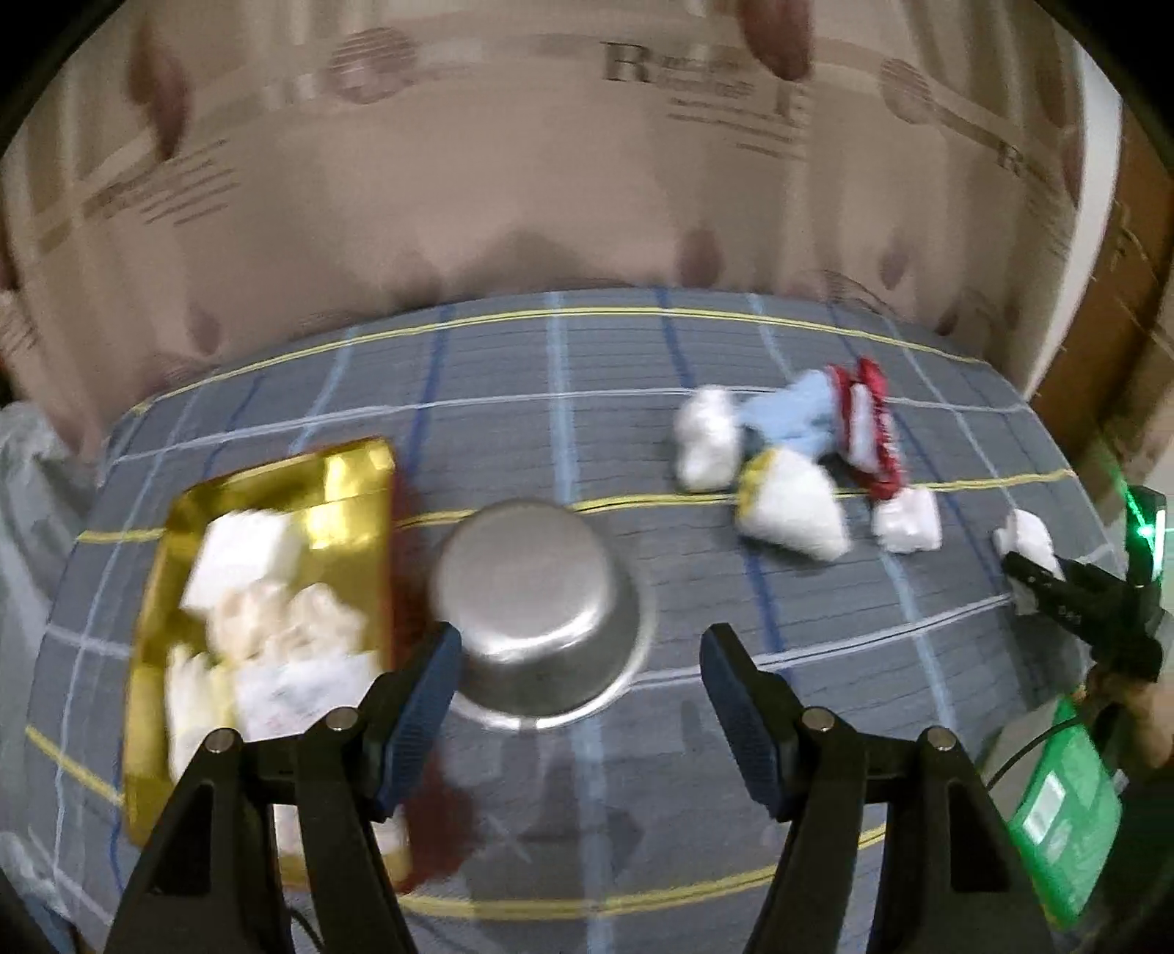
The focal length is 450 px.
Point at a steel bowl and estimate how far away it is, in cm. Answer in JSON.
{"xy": [539, 609], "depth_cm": 18.5}
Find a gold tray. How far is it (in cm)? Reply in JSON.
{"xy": [257, 624], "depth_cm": 17.6}
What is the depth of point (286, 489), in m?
0.248
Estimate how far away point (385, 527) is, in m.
0.199
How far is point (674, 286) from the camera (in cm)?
42.2
